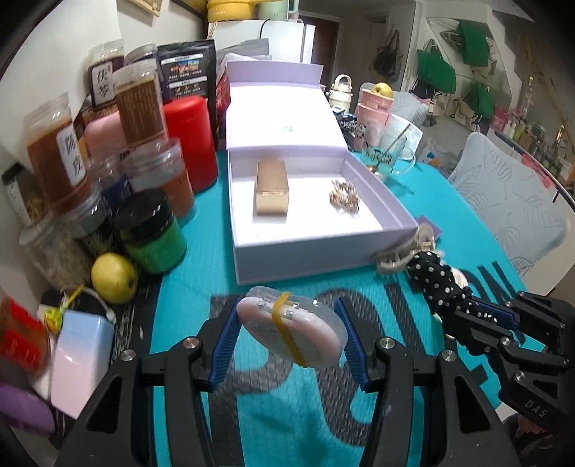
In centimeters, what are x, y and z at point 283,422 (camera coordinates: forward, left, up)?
(13.6, 0.2, -14.7)

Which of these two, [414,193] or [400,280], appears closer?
[400,280]

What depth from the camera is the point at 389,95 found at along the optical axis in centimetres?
40.7

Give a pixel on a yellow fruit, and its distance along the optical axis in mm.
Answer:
[113, 277], 171 mm

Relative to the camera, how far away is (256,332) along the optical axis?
0.101m

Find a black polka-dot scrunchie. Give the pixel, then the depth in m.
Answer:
(435, 280), 0.112 m

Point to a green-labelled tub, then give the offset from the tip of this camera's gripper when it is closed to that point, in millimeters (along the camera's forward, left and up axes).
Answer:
[155,241], offset (67, 134, 37)

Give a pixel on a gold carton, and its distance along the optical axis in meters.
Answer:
[271,187], 0.291 meters

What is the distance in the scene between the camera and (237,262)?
0.205 metres

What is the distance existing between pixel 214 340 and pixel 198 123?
304mm

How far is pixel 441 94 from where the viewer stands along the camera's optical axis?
4.276 ft

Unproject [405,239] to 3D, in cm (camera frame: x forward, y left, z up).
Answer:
(24.7, -14.8, 0.5)

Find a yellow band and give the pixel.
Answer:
(287, 332)

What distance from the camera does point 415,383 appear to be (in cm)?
6.1

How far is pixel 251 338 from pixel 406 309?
176 millimetres

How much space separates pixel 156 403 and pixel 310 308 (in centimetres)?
17.7

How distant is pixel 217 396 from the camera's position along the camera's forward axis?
0.146 meters

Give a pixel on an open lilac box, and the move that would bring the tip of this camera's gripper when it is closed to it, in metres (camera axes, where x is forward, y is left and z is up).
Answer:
[306,259], offset (0.096, -0.021, 0.018)

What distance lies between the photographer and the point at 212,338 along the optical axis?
80mm

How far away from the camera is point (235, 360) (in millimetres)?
173

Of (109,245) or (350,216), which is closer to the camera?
(109,245)

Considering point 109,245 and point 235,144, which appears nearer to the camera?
point 109,245
